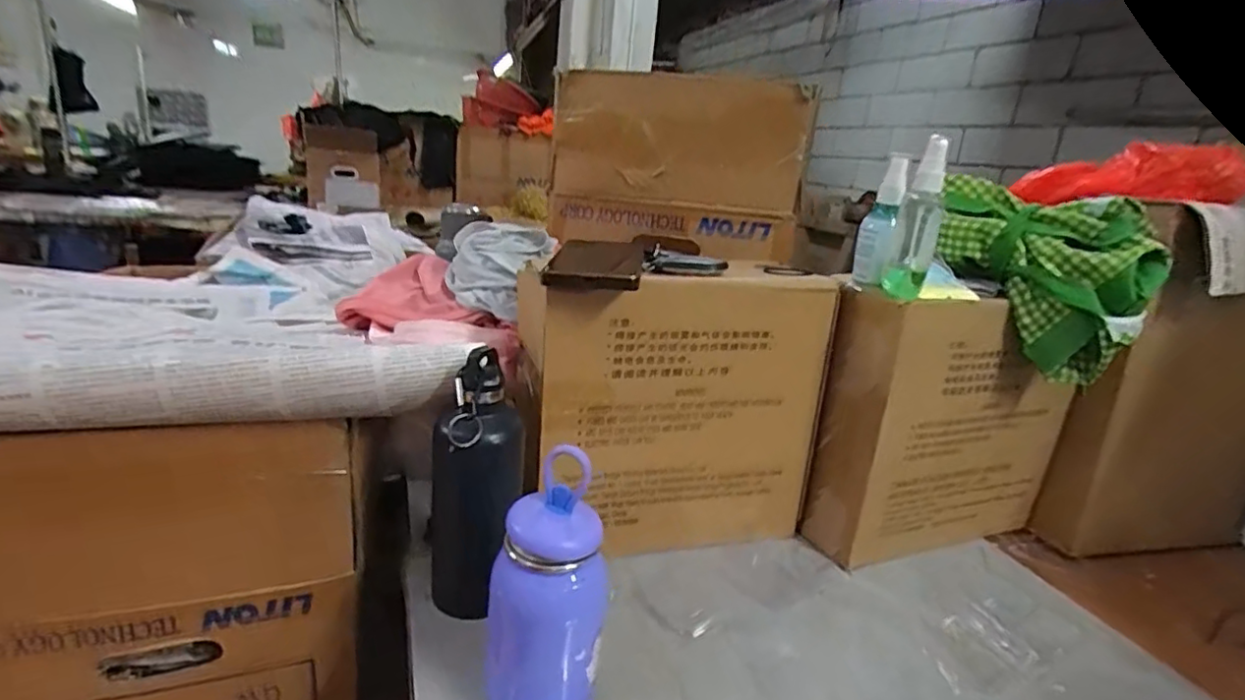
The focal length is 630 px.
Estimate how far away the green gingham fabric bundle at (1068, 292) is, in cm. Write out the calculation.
Opposite edges: (938, 256), (1171, 257)
Actual size ≈ 22.4 cm
Size in the image = √((1171 - 938)² + (257 - 256)²) = 233 px
Distance = focal length · actual size / size in the image = 630 · 22.4 / 233 = 60.6 cm
